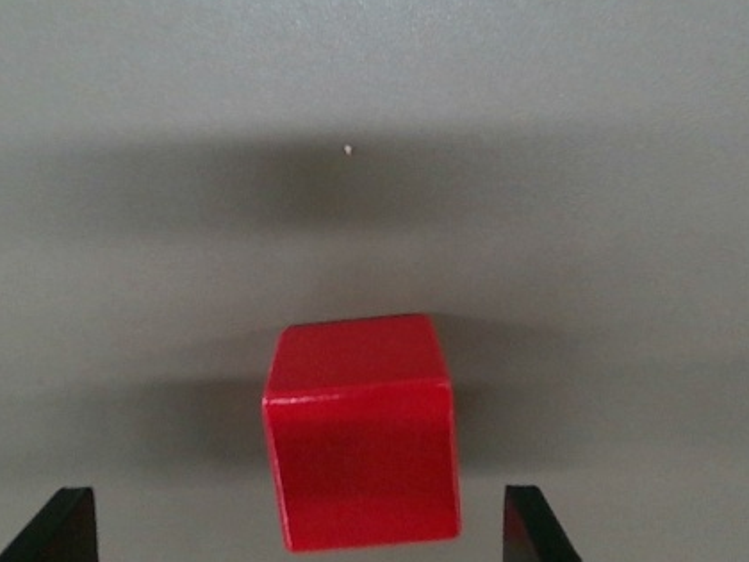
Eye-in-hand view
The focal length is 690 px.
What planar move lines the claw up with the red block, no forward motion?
right by 0.014m / up by 0.020m
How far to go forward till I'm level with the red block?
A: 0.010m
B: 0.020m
B
